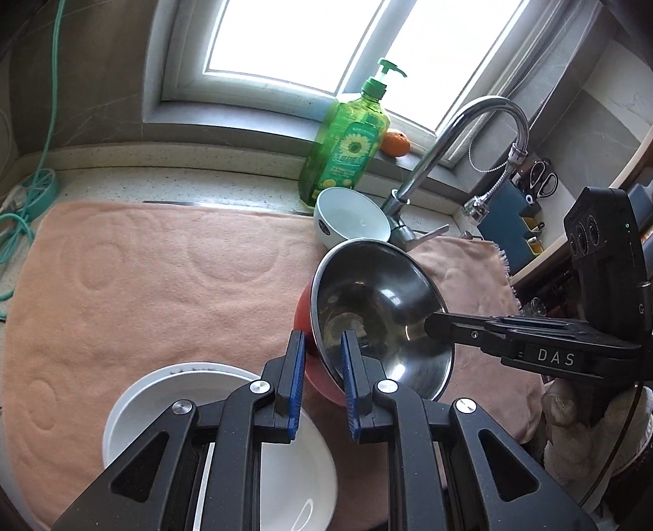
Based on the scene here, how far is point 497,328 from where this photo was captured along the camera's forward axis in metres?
0.119

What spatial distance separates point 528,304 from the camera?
48.7 centimetres

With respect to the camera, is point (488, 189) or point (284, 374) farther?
point (488, 189)

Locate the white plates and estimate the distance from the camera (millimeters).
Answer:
(286, 474), 168 millimeters

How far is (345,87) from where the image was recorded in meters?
0.462

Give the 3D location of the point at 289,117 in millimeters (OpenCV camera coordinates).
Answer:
(-77, -310, 472)

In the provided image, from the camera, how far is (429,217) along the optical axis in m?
0.620

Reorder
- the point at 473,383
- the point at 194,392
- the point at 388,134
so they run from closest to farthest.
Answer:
the point at 194,392 < the point at 473,383 < the point at 388,134

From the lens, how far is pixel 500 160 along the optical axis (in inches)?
20.97

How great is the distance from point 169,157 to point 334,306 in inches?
16.25

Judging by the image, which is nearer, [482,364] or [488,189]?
[482,364]

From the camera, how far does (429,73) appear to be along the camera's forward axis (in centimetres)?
48.9

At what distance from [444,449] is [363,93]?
407 mm

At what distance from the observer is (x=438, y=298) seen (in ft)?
0.562

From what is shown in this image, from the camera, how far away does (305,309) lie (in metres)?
0.123

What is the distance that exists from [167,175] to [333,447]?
477mm

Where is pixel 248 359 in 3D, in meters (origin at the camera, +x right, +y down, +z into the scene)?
(-0.077, 0.094, 0.237)

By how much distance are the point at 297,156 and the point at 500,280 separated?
20.68 inches
